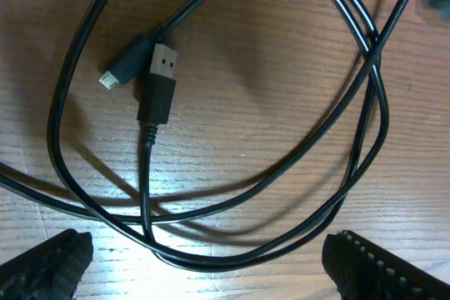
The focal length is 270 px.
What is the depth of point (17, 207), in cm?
12.4
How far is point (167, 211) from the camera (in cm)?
14.7
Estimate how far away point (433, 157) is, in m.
0.20
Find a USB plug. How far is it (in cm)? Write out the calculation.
Location: (156, 99)
Edges: (151, 123), (169, 48)
Span in the image = sqrt((169 - 151)^2 + (123 - 48)^2) = 77 px
Actual span: about 3.4 cm
Distance from the camera = focal length * actual span / span in the image = 270 * 3.4 / 77 = 11.9 cm
